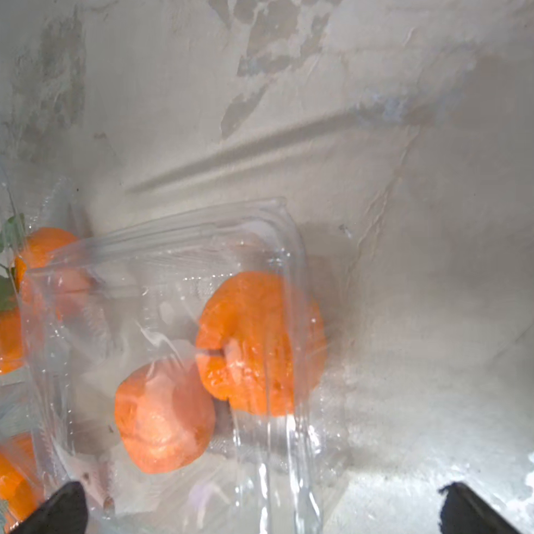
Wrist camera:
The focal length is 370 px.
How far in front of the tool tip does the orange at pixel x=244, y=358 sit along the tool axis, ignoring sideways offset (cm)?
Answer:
Around 6.6 centimetres
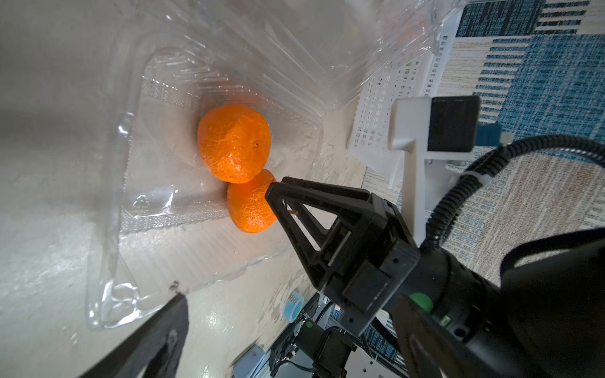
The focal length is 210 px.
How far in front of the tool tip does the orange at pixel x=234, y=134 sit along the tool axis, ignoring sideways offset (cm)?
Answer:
Around 7.6 centimetres
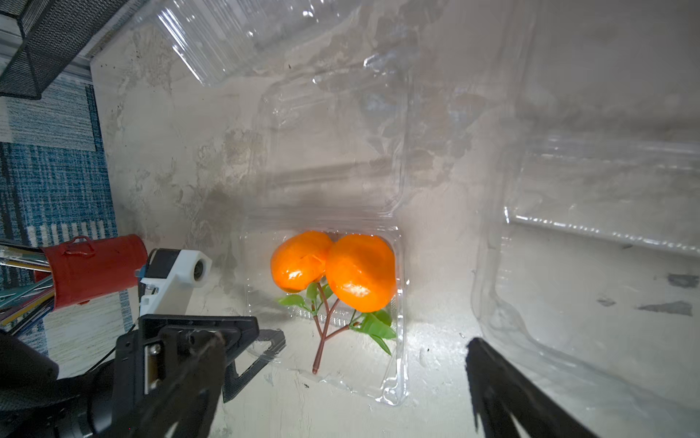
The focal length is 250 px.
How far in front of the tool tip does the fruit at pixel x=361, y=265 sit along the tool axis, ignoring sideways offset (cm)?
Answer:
Around 9.7 centimetres
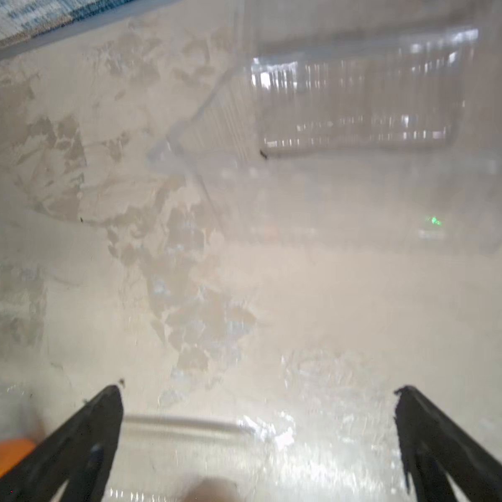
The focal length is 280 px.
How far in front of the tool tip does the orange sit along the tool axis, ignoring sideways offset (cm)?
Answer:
Around 8.8 centimetres
